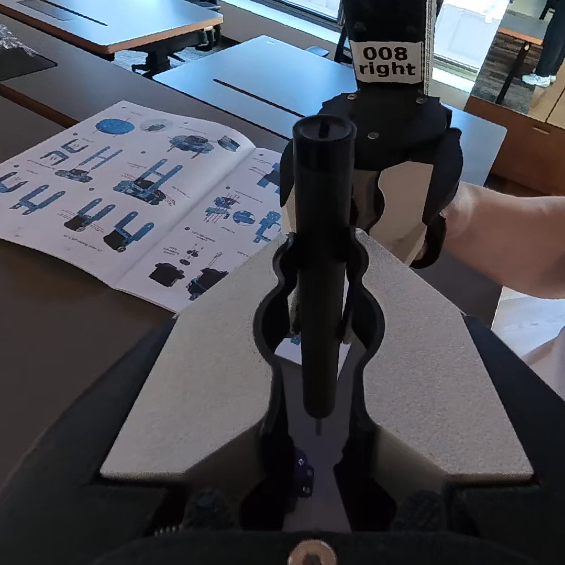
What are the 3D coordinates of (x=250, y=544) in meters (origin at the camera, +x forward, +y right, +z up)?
(0.054, -0.003, -0.033)

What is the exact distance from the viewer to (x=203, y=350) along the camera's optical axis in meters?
0.089

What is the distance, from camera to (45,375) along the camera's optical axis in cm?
32.4

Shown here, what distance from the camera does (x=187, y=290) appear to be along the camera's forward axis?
1.269 feet

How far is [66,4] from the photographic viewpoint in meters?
1.900

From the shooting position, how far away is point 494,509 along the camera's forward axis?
57 millimetres

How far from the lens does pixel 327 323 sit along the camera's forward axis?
15.2 centimetres

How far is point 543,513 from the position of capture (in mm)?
56

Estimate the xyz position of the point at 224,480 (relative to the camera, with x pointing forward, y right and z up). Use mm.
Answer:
(70, -8, -32)

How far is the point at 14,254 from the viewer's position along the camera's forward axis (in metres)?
0.399

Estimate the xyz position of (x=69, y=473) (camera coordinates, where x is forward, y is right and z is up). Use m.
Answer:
(0.069, -0.032, -0.029)

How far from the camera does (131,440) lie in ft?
0.239
